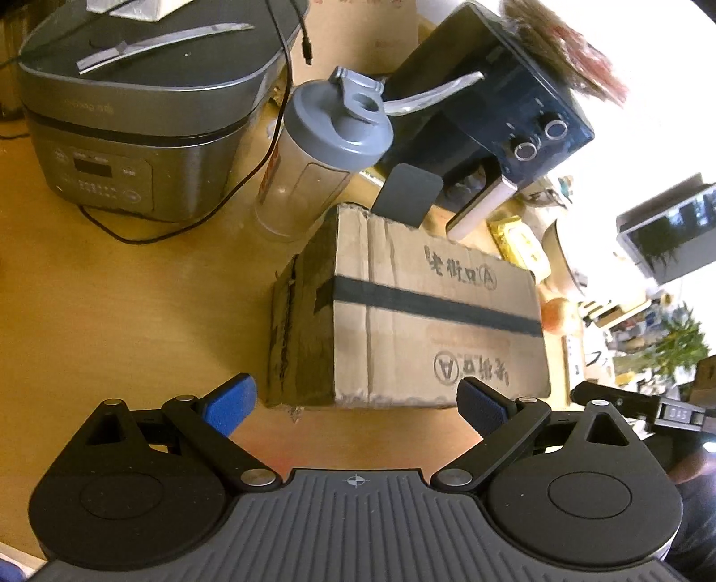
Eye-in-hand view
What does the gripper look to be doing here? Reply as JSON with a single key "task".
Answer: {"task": "reaching for or handling an item on a cluttered wooden tabletop"}
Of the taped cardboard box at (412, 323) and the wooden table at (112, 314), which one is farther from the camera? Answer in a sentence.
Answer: For the wooden table at (112, 314) versus the taped cardboard box at (412, 323), the deeper object is the wooden table.
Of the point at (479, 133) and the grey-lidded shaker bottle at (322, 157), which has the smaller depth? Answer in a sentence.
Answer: The nearer to the camera, of the point at (479, 133) and the grey-lidded shaker bottle at (322, 157), is the grey-lidded shaker bottle at (322, 157).
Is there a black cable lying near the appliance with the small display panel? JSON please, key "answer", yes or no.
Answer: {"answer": "yes"}
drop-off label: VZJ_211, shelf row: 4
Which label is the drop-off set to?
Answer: The drop-off label is VZJ_211.
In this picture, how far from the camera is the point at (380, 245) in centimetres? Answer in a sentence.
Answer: Along the camera's viewing axis, the point at (380, 245) is 22.2 cm out.
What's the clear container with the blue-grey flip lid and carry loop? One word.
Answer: Bottle
